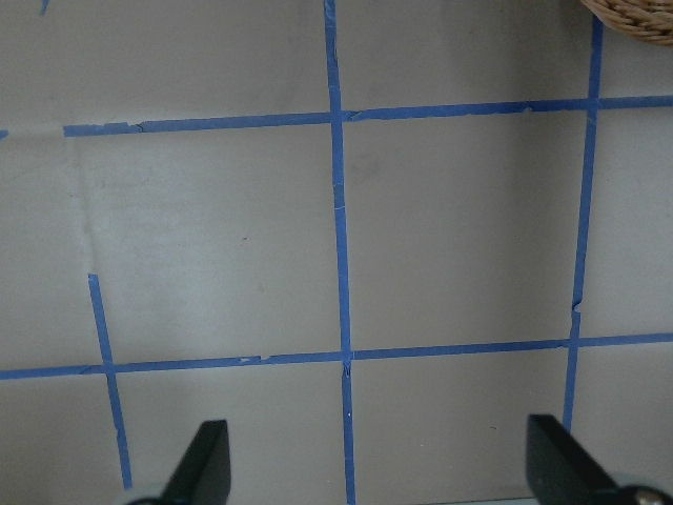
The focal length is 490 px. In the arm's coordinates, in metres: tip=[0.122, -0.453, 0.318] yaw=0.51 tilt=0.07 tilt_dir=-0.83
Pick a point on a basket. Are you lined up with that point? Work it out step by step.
Basket: at (646, 20)
Where the gripper would land: (345, 251)
Error right in the image ≈ 0.225 m
Error up in the image ≈ 0.185 m
Image right, in the arm's axes = (cos(yaw), sin(yaw)) = (cos(0.51), sin(0.51)) = (0.873, 0.488)
Image up, in the arm's axes = (-sin(yaw), cos(yaw)) = (-0.488, 0.873)
Move = error right × image right + error up × image up = 0.225 × (0.873, 0.488) + 0.185 × (-0.488, 0.873) = (0.106, 0.271) m
Target = tip + move = (0.122, -0.453) + (0.106, 0.271) = (0.228, -0.182) m
Distance to move = √(0.106² + 0.271²) = 0.291 m
Lined up (within 0.02 m)? 0.291 ≥ 0.02, so no
